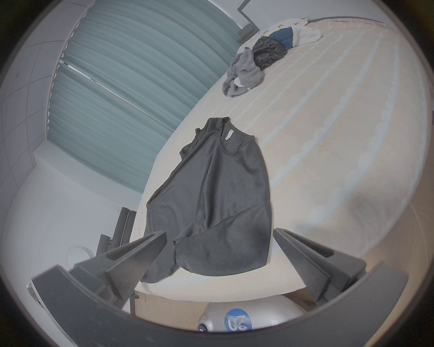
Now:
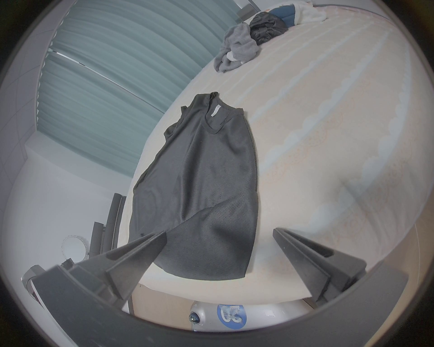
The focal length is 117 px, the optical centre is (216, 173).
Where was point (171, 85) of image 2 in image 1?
[179, 104]
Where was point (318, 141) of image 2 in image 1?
[313, 161]
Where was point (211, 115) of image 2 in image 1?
[225, 138]
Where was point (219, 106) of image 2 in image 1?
[232, 130]
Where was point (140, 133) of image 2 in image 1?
[149, 150]
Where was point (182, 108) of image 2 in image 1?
[196, 130]
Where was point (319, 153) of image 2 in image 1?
[314, 170]
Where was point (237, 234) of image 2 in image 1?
[257, 233]
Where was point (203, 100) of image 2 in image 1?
[216, 124]
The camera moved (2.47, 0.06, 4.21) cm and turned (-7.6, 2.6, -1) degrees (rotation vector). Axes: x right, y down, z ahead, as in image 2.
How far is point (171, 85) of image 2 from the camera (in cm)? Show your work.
Same point in image 1: (179, 104)
Lens distortion: too large to triangulate
Depth by eye ≈ 119.7 cm
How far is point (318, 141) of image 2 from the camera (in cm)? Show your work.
Same point in image 1: (313, 161)
Lens distortion: too large to triangulate
Depth by eye ≈ 8.7 cm
